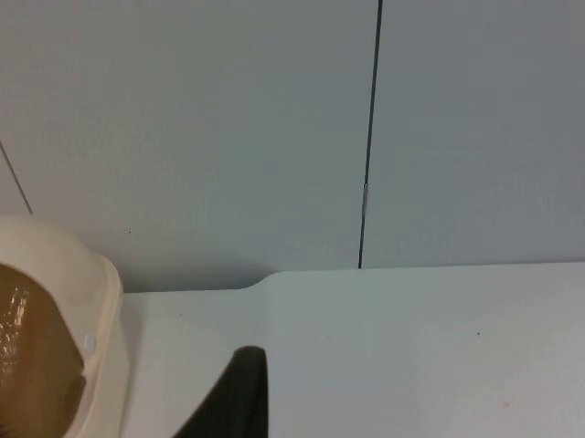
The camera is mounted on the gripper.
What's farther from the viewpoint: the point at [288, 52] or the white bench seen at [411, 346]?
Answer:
the white bench seen at [411, 346]
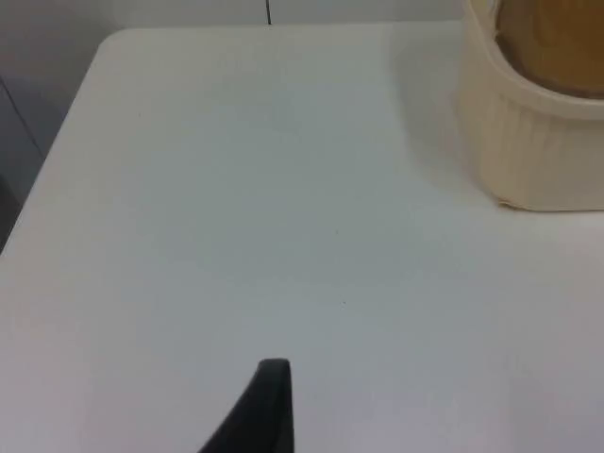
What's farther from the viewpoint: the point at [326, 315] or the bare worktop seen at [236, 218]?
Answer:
the bare worktop seen at [236, 218]
